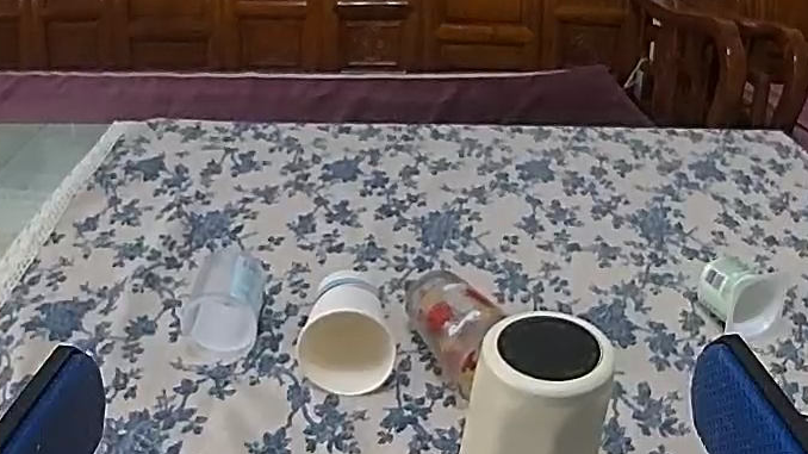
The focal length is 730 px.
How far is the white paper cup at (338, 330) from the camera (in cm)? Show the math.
Actual size ~ 6.9 cm
Edge pixels: (305, 319), (397, 352)
Size in the image = sqrt((397 - 305)**2 + (352 - 319)**2) = 98 px
Depth = focal length * actual size / size in the image = 730 * 6.9 / 98 = 51.4 cm
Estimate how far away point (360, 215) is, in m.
0.760
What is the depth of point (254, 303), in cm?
54.7
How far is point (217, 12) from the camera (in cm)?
159.7
